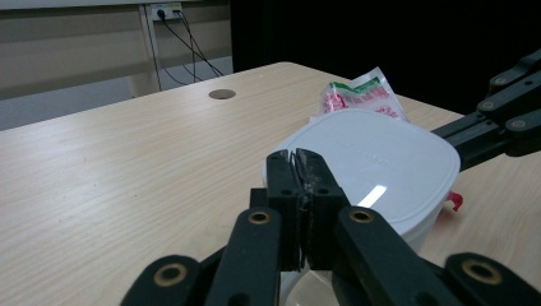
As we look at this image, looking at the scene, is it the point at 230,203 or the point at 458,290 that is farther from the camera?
the point at 230,203

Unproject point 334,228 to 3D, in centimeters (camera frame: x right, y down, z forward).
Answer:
(1.7, 2.0, 7.4)

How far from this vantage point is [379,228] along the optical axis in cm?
6.6

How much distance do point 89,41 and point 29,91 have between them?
332 millimetres

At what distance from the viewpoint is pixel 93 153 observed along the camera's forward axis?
0.336m

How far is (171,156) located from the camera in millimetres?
339

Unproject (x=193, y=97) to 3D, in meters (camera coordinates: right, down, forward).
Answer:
(-0.139, -0.100, 0.497)

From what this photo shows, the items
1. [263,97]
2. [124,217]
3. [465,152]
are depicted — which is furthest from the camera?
[263,97]

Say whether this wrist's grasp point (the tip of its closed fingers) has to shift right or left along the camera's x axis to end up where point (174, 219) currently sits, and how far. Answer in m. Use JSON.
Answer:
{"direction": "left", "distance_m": 0.098}

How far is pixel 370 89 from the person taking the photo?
366 mm

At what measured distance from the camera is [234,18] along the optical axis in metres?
1.383

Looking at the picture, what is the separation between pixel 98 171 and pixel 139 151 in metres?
0.052

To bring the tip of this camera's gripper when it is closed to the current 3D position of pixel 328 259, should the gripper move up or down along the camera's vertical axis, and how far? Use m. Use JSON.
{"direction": "down", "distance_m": 0.024}

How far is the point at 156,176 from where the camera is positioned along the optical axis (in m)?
0.305

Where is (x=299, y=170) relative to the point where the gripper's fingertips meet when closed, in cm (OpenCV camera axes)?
(0.1, -0.1, -0.7)

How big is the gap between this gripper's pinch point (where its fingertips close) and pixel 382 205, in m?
0.036

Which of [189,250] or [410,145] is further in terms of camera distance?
[189,250]

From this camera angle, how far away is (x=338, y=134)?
15.8cm

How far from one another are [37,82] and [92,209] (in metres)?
1.310

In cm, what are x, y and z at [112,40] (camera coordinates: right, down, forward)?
(-73.3, -52.7, 127.7)

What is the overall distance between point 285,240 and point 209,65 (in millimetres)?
1639

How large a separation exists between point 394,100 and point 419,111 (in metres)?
0.180

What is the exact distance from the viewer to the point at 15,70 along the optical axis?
1140 mm

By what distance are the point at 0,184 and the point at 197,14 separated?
1.374 m

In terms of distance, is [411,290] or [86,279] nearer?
[411,290]

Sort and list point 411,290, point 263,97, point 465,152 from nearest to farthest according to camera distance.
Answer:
point 411,290 < point 465,152 < point 263,97

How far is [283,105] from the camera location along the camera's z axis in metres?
0.483
